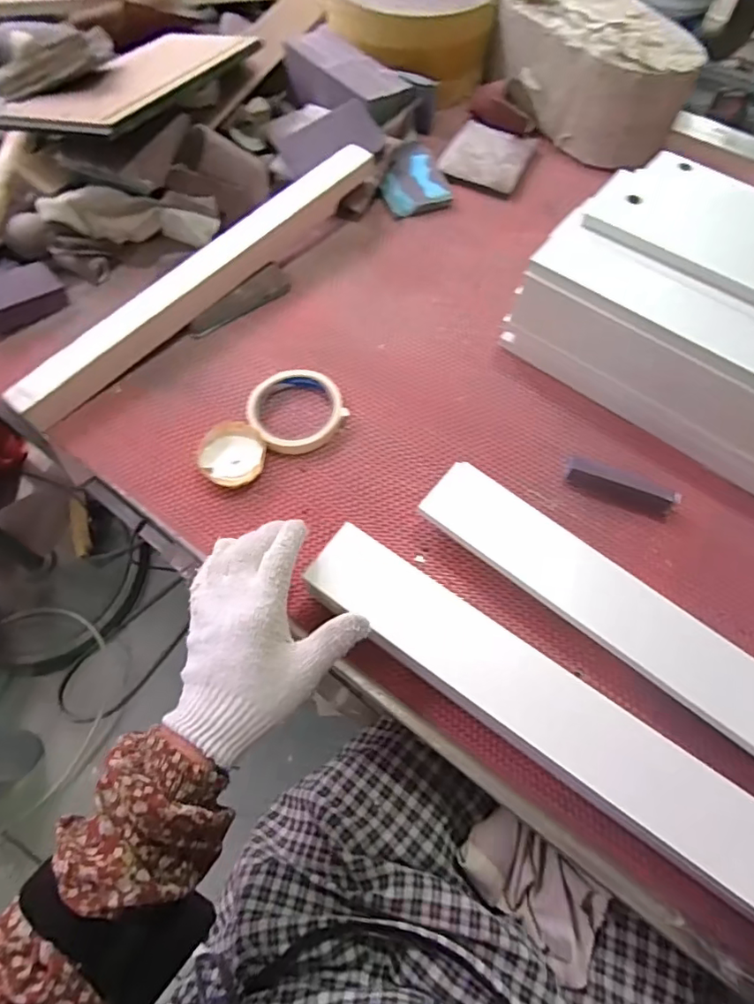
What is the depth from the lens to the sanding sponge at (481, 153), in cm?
72.3
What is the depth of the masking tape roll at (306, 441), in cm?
53.9
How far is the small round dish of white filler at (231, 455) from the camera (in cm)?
51.9
